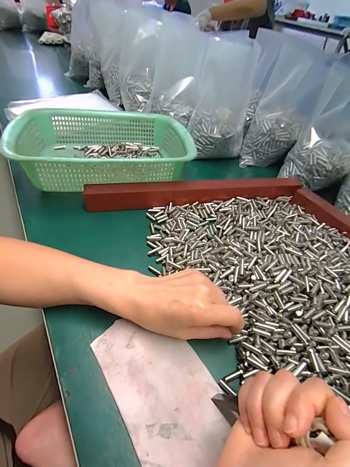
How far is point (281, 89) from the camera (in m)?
0.45
